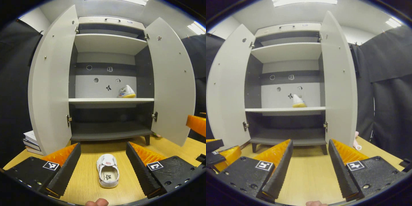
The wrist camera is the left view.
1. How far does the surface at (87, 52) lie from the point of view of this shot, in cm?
Approx. 60.7 centimetres
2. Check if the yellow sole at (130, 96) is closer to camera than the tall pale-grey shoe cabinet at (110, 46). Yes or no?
Yes
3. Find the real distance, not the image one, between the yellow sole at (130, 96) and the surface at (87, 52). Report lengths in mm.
Approx. 511 millimetres
